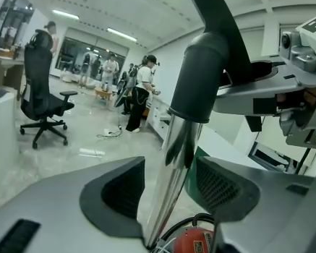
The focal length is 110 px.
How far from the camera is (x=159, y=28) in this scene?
275.1 centimetres

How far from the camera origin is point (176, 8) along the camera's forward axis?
62.38 inches

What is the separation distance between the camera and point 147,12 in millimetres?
2041

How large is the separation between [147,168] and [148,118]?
138.1 centimetres

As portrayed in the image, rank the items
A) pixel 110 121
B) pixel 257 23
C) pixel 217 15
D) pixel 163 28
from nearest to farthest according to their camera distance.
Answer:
pixel 217 15, pixel 257 23, pixel 110 121, pixel 163 28

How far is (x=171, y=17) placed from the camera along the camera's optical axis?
1748 mm

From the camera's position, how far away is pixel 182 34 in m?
2.42

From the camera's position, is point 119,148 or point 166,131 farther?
point 166,131

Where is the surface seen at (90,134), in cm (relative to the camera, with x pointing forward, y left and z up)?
(160.2, 103.1, -14.6)

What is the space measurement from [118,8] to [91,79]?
120.43 inches

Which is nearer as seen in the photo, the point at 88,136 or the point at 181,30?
the point at 88,136

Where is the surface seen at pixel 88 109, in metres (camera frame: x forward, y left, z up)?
(2.388, 1.645, 0.342)

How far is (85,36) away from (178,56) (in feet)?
14.09

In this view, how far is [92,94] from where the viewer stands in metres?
3.67

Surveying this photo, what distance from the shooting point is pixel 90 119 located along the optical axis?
201.3 cm

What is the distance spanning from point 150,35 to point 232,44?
4.77 meters

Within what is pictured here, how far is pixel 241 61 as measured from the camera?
0.07m

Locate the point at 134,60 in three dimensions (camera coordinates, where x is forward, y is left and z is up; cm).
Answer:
(431.3, 111.5, 291.6)

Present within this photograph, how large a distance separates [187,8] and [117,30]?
295.4 cm

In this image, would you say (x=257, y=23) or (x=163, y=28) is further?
(x=163, y=28)

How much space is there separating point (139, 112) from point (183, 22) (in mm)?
2462

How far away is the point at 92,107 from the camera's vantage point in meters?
2.58

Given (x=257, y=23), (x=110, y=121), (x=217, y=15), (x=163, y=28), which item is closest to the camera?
(x=217, y=15)
